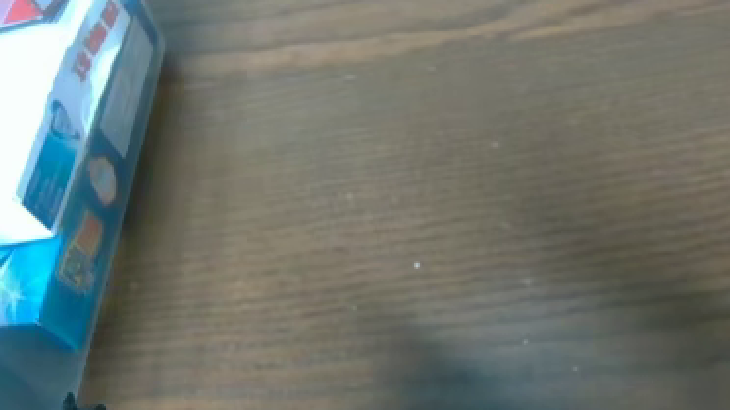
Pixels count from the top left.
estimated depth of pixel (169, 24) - 35 centimeters
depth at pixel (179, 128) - 30 centimeters
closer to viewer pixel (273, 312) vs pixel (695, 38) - pixel (273, 312)
